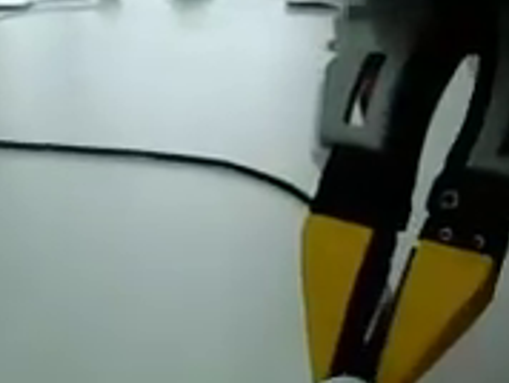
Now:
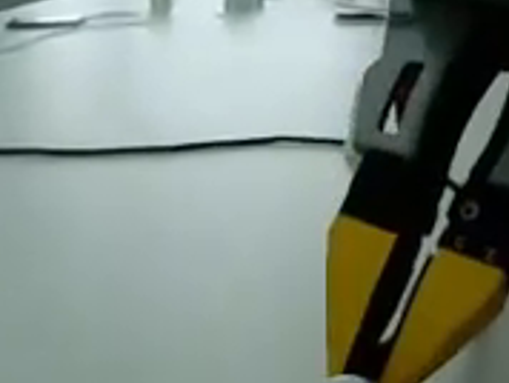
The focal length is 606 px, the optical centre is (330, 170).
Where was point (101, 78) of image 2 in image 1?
[47, 64]
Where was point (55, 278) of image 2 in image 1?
out of view
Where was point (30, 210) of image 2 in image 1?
out of view
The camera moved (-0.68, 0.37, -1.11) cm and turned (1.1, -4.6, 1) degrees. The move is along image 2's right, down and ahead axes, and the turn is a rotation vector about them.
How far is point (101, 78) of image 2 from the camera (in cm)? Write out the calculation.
Same point in image 1: (47, 64)
Lens distortion: too large to triangulate
Estimated depth ~ 76.5 cm
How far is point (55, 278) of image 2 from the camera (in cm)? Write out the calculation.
Same point in image 1: out of view, so can't triangulate
Estimated depth ~ 34.7 cm
